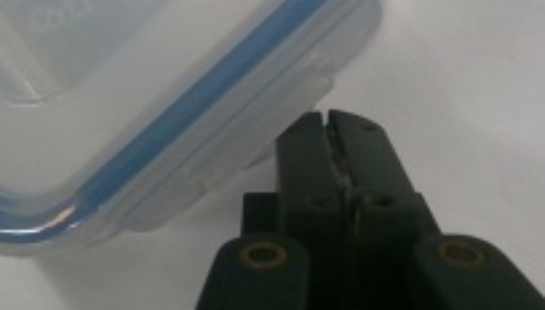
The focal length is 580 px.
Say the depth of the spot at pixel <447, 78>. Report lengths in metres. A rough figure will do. Roughly 0.13m from the viewpoint.
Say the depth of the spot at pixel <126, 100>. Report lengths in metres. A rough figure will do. Roughly 0.09m from the viewpoint.
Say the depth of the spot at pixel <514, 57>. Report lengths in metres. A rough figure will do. Roughly 0.13m from the viewpoint.
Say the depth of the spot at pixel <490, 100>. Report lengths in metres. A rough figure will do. Roughly 0.13m from the viewpoint.
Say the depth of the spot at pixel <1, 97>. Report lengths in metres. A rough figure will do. Roughly 0.09m from the viewpoint.
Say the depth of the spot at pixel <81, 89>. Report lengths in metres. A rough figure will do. Roughly 0.09m from the viewpoint.
